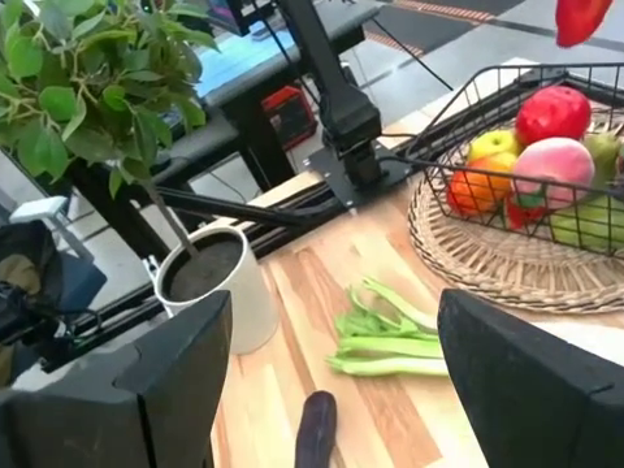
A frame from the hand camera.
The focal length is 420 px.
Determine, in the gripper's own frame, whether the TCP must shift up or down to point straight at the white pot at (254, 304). Down
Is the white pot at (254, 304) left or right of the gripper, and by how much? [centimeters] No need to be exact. 7 cm to the left
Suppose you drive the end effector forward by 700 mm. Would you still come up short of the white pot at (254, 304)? Nope
